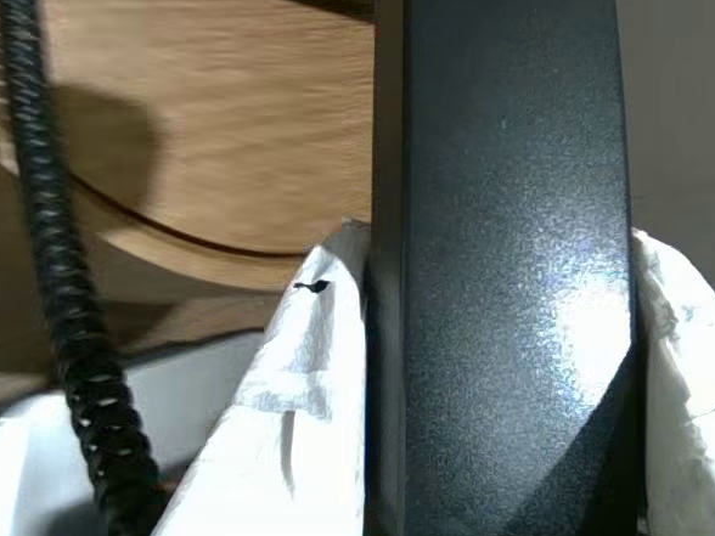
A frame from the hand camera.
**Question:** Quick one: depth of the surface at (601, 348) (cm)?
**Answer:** 10 centimetres.

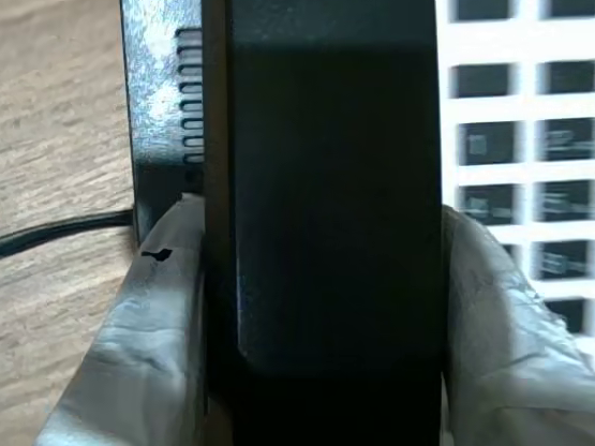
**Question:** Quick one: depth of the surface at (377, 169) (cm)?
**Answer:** 10 centimetres.

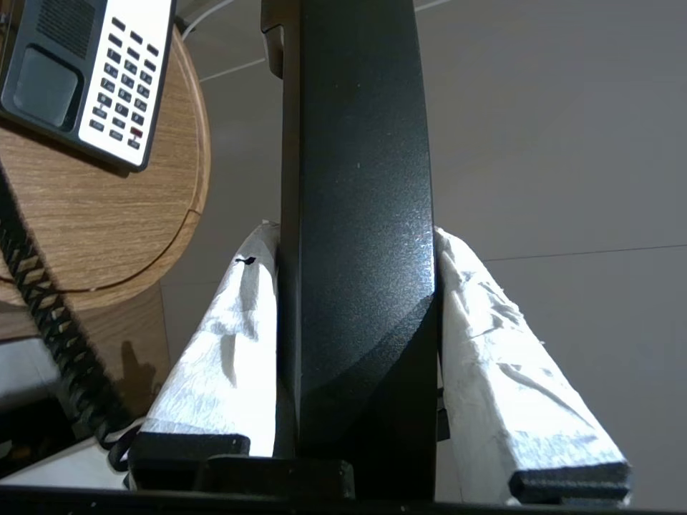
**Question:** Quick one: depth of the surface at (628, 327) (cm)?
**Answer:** 84 centimetres.

